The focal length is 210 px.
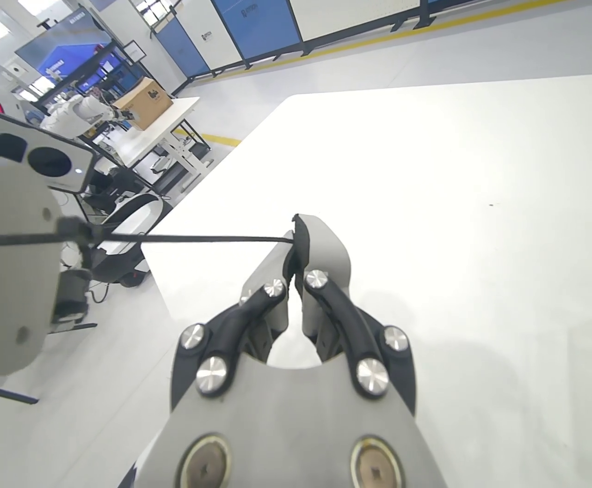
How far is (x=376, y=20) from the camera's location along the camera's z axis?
2.06 meters

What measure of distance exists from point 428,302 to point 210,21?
4.53 metres

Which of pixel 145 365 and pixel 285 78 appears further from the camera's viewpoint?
pixel 285 78

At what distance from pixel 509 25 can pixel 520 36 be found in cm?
17.7

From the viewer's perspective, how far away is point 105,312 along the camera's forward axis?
61.48 inches

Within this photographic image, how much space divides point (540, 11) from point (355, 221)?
89.15 inches

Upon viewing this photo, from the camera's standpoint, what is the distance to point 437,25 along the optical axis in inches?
67.25

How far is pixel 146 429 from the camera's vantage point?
38.65 inches

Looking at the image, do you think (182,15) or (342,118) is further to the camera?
(182,15)

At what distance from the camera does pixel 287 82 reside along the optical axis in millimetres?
2401

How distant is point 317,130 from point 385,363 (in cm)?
46.4

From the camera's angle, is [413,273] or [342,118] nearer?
[413,273]

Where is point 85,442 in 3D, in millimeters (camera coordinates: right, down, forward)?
(-1213, 1153, 1089)

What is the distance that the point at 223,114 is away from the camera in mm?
2721

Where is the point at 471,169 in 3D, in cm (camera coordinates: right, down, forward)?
(19.8, -7.4, 25.1)

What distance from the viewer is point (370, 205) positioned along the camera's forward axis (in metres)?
0.29

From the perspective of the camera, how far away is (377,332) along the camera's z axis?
0.07m

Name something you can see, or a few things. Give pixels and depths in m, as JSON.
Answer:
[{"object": "cardboard box", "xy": [144, 101], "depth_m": 1.448}]
